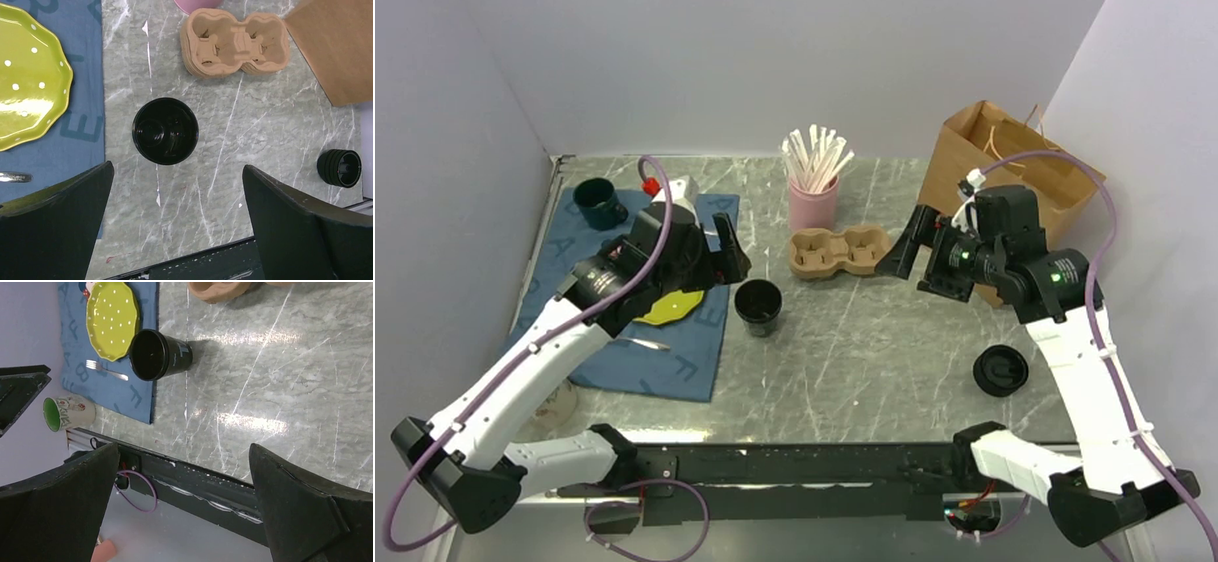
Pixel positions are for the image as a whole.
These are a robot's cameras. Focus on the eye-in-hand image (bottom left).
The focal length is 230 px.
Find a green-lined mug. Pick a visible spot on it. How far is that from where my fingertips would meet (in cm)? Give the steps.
Where the fingertips would meet: at (182, 449), depth ≈ 14.9 cm
Green-lined mug: at (67, 411), depth ≈ 64.3 cm
Forward = object depth - fingertip depth = 64.3 - 14.9 = 49.4 cm
Right of the fingertips ≈ -34.4 cm
Down from the fingertips ≈ -4.4 cm
Straight-line distance = √(forward² + right² + down²) = √(49.4² + (-34.4)² + (-4.4)²) = 60.4 cm
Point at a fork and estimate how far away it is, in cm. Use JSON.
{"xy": [108, 369], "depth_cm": 62.8}
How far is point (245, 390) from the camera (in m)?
0.42
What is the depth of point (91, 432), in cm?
75.2
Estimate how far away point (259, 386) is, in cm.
40.3
